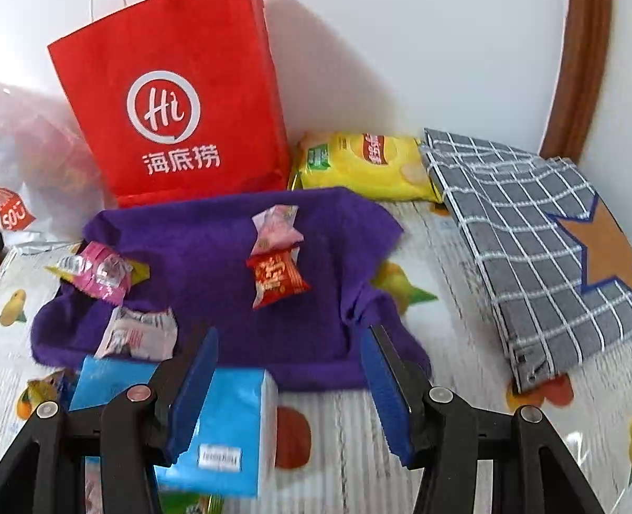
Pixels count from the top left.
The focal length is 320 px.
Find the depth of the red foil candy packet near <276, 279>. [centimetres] Approximately 29.1 cm.
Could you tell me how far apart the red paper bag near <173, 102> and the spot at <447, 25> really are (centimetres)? That's roughly 35.8 cm.
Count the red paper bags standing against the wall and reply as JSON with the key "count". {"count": 1}
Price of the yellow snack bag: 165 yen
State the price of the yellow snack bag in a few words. 165 yen
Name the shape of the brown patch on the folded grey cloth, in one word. Star
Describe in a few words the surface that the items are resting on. A light tablecloth with fruit prints
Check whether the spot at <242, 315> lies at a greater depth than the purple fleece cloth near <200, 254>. No.
